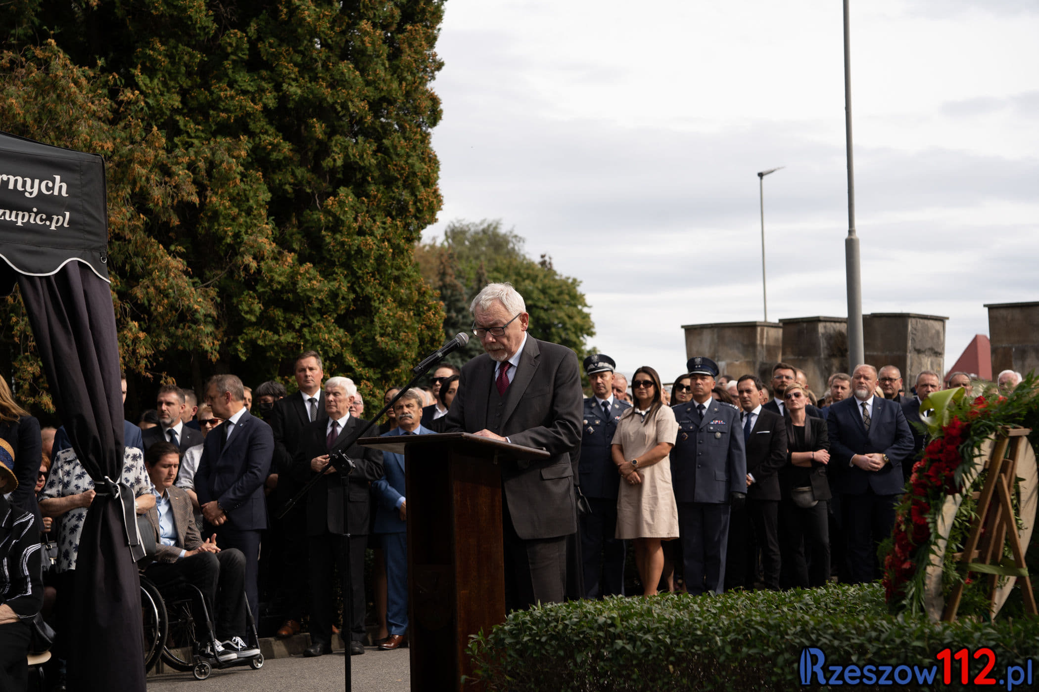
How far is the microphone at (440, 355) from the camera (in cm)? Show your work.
Edges: (414, 372), (467, 335)
Actual span across the line of sight ≈ 35.6 cm
Apparent span = sqrt((467 - 414)^2 + (372 - 335)^2) = 65 px
Focal length ≈ 1080 px
Distance from the camera = focal length * actual span / apparent span = 1080 * 35.6 / 65 = 591.5 cm
